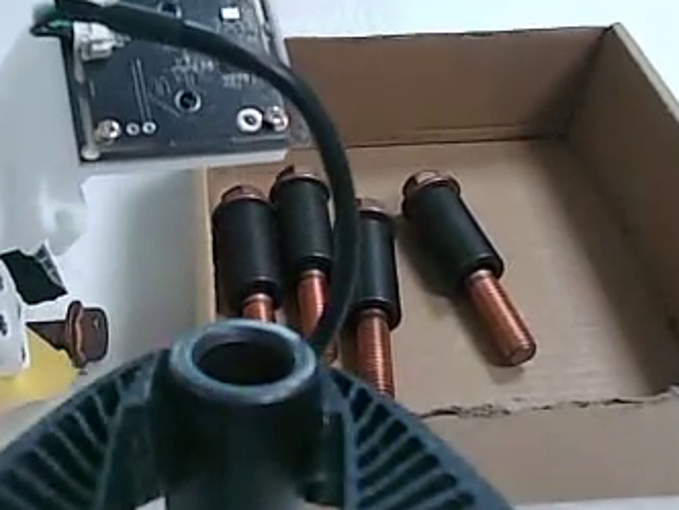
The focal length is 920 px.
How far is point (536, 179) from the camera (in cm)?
33.0
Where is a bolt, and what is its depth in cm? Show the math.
Pixel: (440, 220)
Opposite edges: (449, 280), (496, 252)
Span in the image = sqrt((496 - 449)^2 + (280 - 252)^2) = 55 px
Actual span ≈ 1.7 cm
Distance = focal length * actual span / span in the image = 920 * 1.7 / 55 = 28.4 cm
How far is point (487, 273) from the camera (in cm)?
28.0
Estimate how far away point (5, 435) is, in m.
0.257
